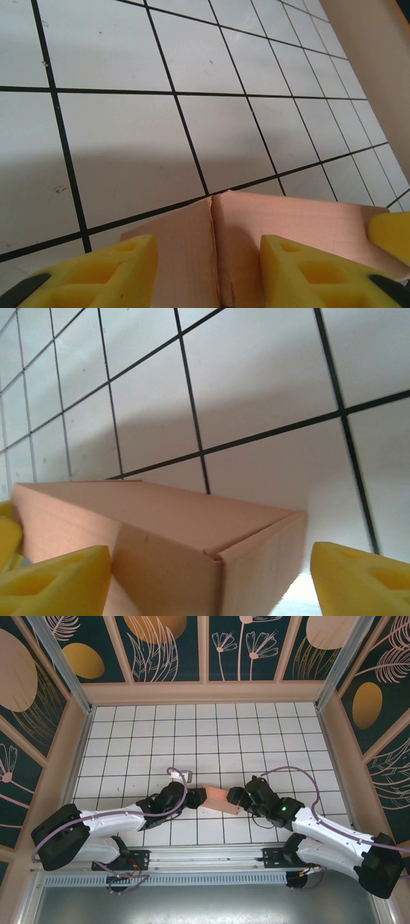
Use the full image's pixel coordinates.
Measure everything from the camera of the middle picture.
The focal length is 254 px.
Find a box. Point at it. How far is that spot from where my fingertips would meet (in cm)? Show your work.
Where the fingertips would meet: pixel (210, 558), depth ≈ 9.3 cm
Box: pixel (173, 513), depth ≈ 11.8 cm
Ahead = object depth − fingertip depth = 11.8 − 9.3 = 2.5 cm
Right of the fingertips ≈ -1.7 cm
Down from the fingertips ≈ -1.2 cm
Total distance = √(ahead² + right² + down²) = √(2.5² + (-1.7)² + (-1.2)²) = 3.3 cm
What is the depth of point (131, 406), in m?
0.244
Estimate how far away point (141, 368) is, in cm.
23.5
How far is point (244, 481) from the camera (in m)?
0.177
